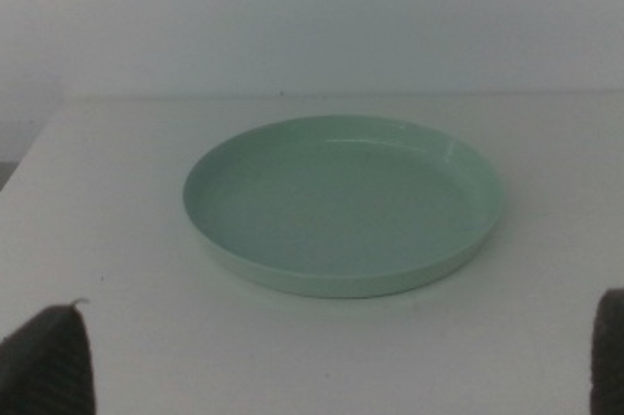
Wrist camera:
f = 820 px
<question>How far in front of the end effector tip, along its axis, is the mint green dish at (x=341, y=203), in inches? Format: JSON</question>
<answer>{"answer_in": 13.2}</answer>
